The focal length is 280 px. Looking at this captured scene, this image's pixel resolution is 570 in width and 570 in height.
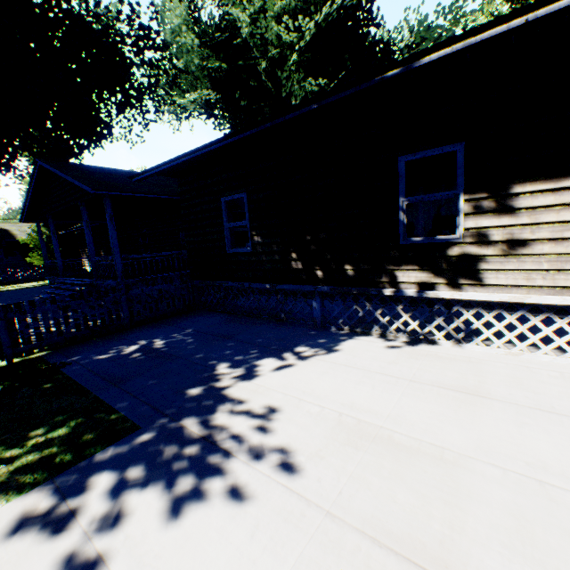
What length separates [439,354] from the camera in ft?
16.5

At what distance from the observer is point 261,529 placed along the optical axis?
7.33 ft

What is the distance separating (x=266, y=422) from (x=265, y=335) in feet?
10.9

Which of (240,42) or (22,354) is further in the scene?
(240,42)

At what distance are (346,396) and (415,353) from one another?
1.97m

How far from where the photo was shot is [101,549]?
218 centimetres

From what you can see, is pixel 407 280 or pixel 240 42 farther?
pixel 240 42

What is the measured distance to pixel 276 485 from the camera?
2.62m

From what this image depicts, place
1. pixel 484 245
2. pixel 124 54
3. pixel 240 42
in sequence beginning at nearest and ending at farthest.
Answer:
pixel 484 245
pixel 124 54
pixel 240 42

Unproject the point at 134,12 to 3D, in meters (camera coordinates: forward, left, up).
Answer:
(16.14, 8.50, 15.41)

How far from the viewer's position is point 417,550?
2000 millimetres

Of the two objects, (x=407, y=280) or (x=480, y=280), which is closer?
(x=480, y=280)

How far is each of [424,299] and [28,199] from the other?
1953 centimetres

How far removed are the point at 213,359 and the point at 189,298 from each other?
15.5ft

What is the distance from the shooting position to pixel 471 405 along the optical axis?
11.7 ft

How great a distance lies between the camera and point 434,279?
5242 millimetres

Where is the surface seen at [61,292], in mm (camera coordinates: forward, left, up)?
(13383, 10476, -355)

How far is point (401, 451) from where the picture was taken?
291 centimetres

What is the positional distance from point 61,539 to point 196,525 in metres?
1.08

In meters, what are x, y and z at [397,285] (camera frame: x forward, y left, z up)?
(5.66, -2.24, -0.01)

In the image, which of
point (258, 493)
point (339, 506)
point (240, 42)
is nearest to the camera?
point (339, 506)

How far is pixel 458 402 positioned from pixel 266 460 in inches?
99.6

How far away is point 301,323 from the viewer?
24.3 ft
